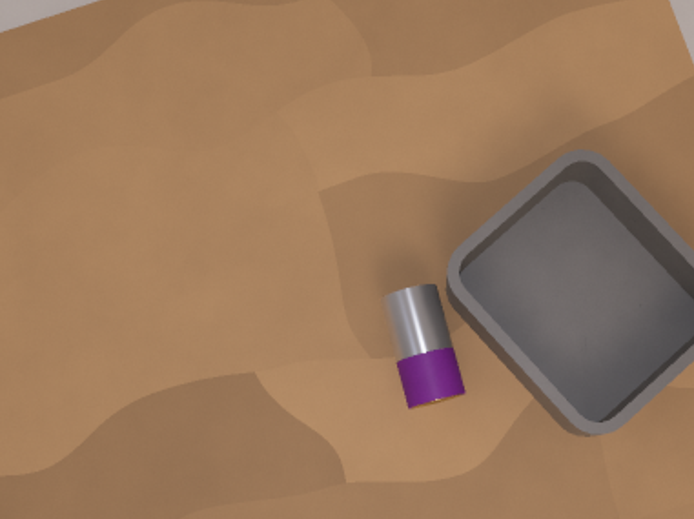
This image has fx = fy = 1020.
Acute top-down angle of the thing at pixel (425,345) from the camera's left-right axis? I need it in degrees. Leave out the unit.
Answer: 76
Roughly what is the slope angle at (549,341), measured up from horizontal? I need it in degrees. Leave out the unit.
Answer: 0
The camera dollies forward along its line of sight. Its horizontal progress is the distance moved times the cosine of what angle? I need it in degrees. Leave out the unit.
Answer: 78
